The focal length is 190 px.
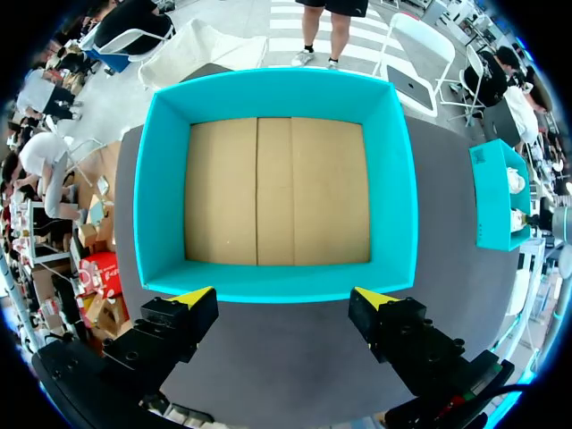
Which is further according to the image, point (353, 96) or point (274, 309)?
point (274, 309)

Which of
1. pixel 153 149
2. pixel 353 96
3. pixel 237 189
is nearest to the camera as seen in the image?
pixel 153 149

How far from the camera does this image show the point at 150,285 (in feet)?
0.65

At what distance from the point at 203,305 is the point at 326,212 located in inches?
10.97

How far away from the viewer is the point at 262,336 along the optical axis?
13.31 inches

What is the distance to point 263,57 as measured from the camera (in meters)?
0.77

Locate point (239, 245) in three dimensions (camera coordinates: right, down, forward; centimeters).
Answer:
(-8.0, 4.8, 33.1)

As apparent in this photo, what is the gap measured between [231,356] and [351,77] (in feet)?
1.89

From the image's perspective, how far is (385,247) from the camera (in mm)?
276

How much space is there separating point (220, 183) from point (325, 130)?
225mm

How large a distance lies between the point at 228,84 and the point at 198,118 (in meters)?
0.12

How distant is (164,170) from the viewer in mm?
259

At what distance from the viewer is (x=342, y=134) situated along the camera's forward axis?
33.3 centimetres

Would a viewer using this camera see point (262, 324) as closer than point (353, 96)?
No

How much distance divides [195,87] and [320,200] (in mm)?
286

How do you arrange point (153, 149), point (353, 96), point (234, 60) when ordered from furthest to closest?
1. point (234, 60)
2. point (353, 96)
3. point (153, 149)

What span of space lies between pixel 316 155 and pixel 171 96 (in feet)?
0.92

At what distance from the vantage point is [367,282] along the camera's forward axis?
0.22 m

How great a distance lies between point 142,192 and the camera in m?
0.21

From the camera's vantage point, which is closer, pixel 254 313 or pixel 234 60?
pixel 254 313

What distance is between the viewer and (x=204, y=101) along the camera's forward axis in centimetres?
25.4

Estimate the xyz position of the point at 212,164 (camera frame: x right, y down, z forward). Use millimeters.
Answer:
(-137, -102, 330)

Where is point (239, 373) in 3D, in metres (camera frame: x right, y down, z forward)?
(-0.108, 0.376, 0.338)
